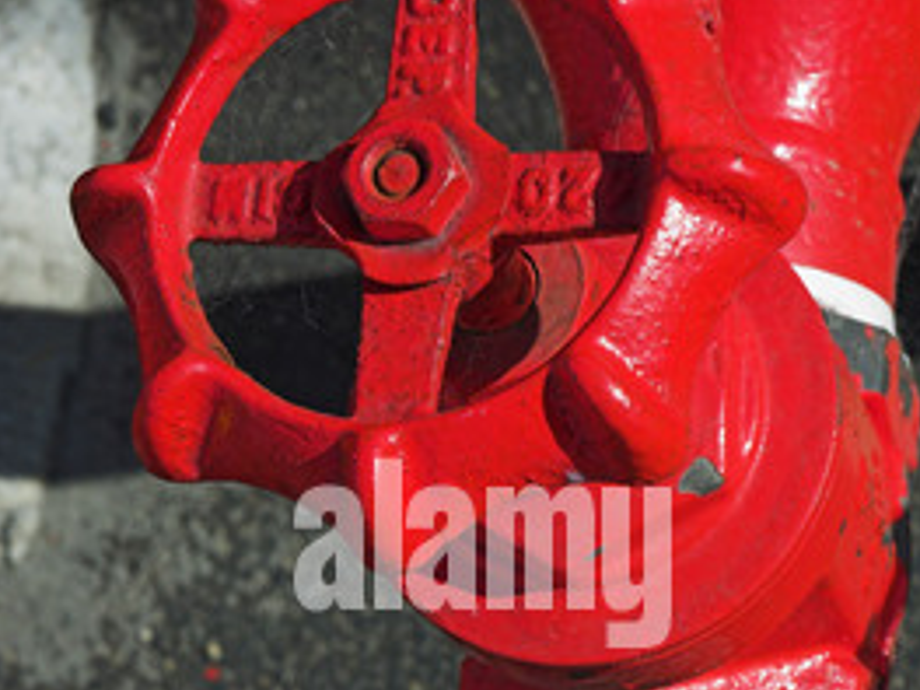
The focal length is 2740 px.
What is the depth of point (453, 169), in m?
0.482
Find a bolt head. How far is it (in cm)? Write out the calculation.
Position in the image: (407, 183)
Edge pixels: (344, 187), (466, 180)
Apparent size = √((466 - 344)² + (187 - 180)²) = 122 px
Real size ≈ 2.2 cm
Depth = focal length × real size / apparent size = 2740 × 2.2 / 122 = 49.4 cm
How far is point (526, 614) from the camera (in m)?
0.536
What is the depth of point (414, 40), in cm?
49.8
